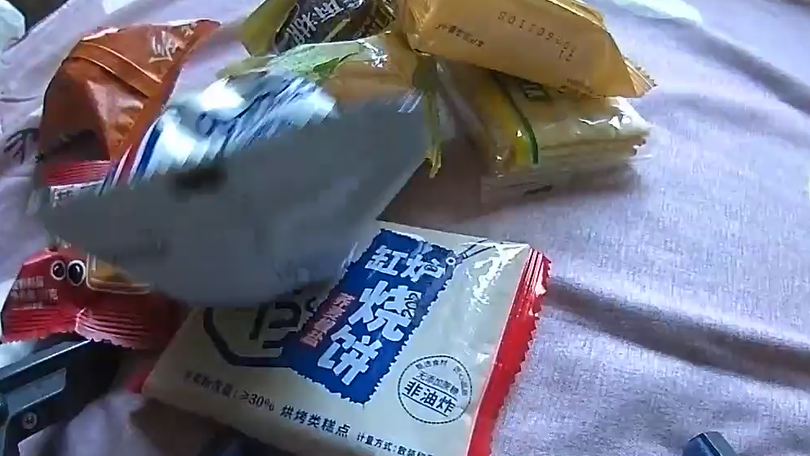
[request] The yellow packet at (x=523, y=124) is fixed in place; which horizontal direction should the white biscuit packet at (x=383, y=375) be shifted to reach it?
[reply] right
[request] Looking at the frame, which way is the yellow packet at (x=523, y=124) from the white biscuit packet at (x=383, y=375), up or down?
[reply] up
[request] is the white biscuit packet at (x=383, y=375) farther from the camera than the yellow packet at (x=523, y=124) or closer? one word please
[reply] closer
